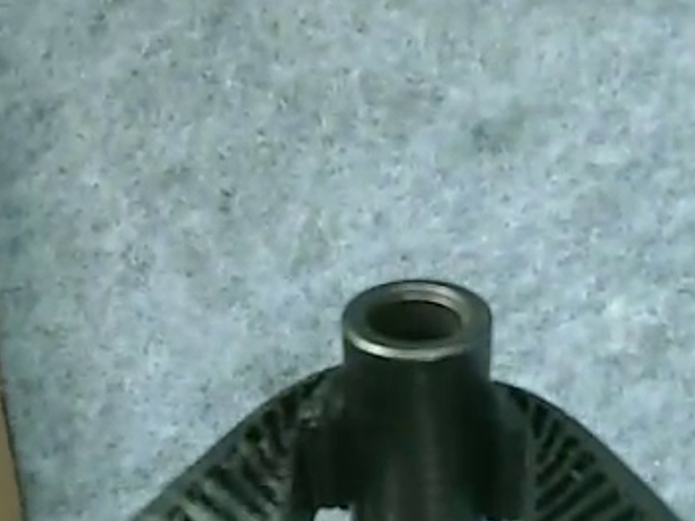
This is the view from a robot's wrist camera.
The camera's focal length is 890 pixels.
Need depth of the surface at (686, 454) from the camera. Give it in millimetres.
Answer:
~141 mm
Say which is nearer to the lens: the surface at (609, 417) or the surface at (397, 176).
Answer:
the surface at (609, 417)
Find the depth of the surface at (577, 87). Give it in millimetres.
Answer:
~160 mm
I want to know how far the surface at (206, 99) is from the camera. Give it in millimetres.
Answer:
~191 mm
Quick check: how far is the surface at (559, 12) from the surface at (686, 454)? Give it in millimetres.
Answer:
~84 mm
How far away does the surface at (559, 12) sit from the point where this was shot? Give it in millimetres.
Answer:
~163 mm
